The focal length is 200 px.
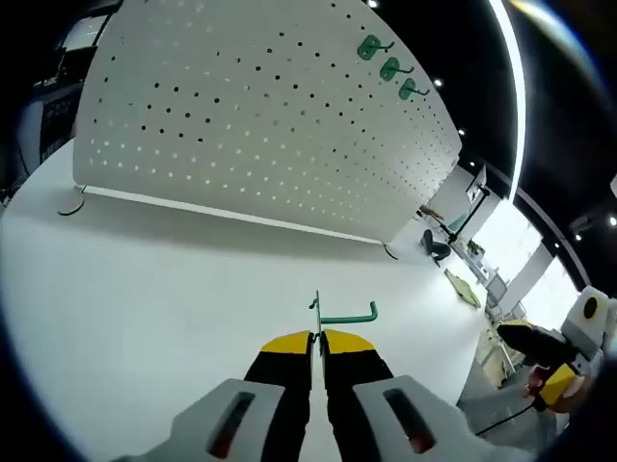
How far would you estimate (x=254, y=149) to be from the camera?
0.234 metres

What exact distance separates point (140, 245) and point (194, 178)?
110mm

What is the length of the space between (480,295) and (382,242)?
0.982 m

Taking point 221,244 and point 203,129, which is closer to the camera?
point 203,129

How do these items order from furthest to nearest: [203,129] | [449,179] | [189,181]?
[449,179]
[189,181]
[203,129]

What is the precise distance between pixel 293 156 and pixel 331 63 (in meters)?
0.141

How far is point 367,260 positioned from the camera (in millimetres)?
424

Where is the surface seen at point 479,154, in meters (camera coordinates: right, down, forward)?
(4.111, -2.008, 3.473)

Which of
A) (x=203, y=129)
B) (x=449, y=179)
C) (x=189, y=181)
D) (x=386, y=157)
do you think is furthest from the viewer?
(x=449, y=179)

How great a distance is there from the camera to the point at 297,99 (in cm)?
20.8

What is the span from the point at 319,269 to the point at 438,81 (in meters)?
3.923

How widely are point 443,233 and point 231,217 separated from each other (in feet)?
7.265

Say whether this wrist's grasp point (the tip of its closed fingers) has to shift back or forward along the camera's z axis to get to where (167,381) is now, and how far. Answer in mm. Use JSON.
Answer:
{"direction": "back", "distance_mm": 33}

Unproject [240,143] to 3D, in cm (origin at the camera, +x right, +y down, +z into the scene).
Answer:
(-8.9, -11.3, 22.1)

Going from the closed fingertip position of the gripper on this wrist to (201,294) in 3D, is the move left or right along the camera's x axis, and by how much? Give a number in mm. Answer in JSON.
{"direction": "left", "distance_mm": 106}

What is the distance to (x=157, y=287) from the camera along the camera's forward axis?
14.5cm

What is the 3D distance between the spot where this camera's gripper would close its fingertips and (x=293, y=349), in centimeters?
4.3

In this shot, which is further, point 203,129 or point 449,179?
point 449,179

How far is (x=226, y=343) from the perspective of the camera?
0.149 meters

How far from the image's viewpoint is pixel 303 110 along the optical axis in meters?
0.221

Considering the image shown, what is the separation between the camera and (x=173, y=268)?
0.172 m

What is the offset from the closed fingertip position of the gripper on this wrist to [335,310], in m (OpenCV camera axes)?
(0.033, 0.049, 0.133)

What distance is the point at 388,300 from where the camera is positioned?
1.120 feet

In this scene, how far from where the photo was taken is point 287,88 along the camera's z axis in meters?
0.193

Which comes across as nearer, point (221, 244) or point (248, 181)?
point (221, 244)

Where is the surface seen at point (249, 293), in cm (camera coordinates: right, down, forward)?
(-6.9, 6.2, 20.7)

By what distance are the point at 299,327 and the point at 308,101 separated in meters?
0.268
